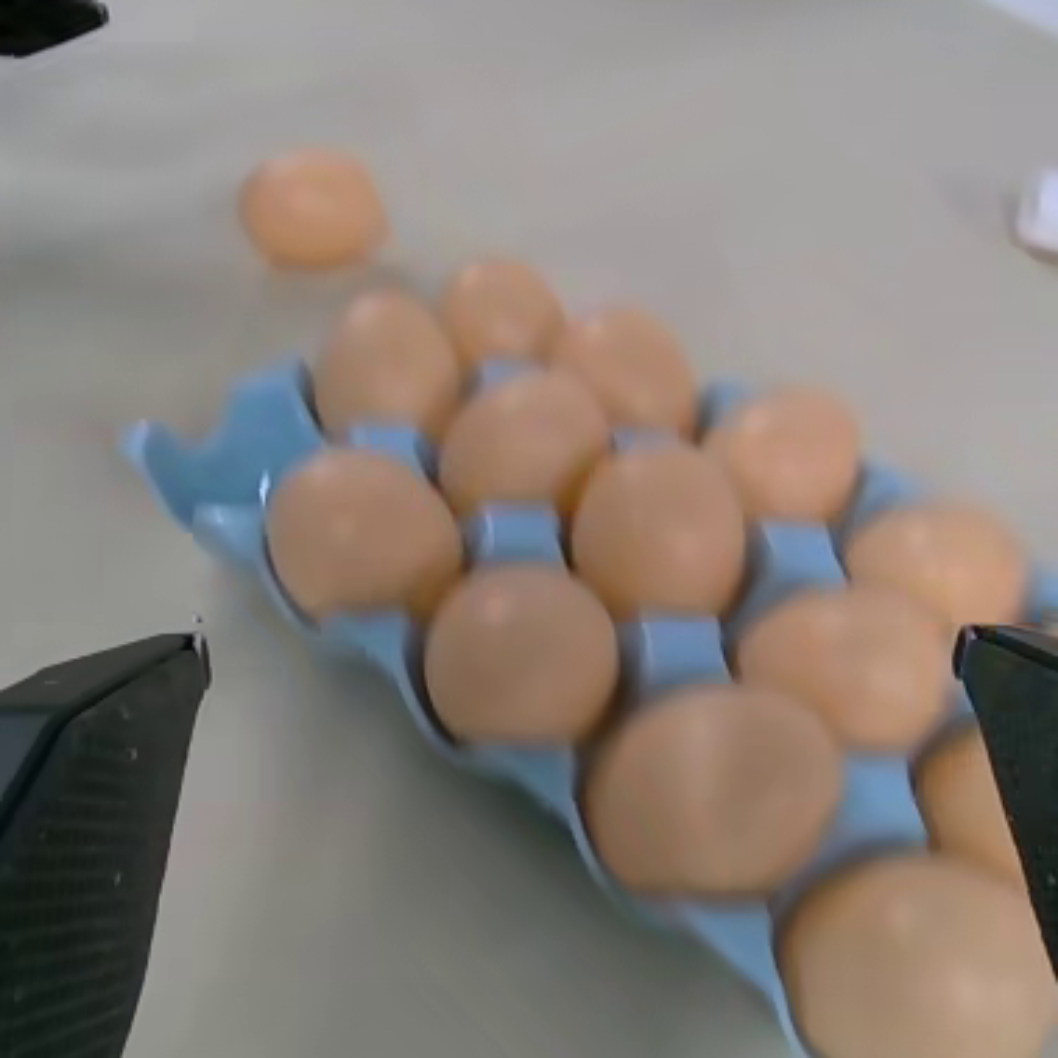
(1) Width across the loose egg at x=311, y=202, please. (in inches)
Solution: roughly 1.9 inches
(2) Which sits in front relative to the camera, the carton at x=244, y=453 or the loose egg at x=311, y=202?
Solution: the carton
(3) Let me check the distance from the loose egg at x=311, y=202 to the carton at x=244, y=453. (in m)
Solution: roughly 0.130 meters
